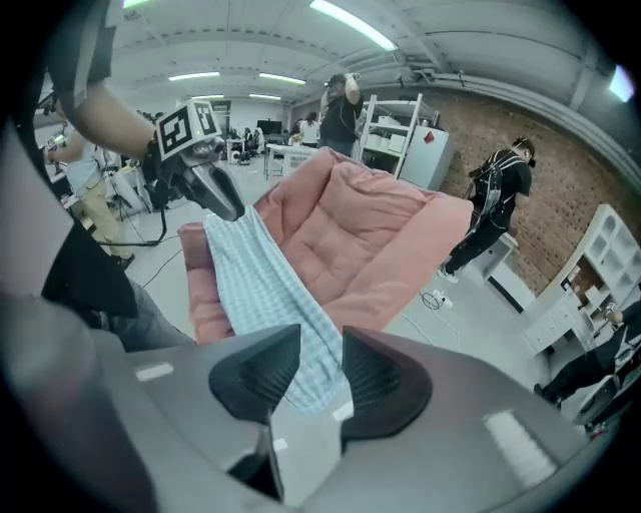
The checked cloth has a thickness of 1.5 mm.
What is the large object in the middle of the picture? It is a pink cushioned sofa or chair.
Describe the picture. A wide-angle view from a gripper shows a checked cloth on a pink padded seat, with another gripper nearby and several people around a large room with a brick wall.
How far is pixel (387, 204) beyond pixel (290, 313) as seen from the camera, in meters? ~0.104 m
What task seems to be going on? Someone seems to be using grippers to handle a blue and white checked cloth on a seat.
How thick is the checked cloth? The checked cloth is 1.5 mm thick.
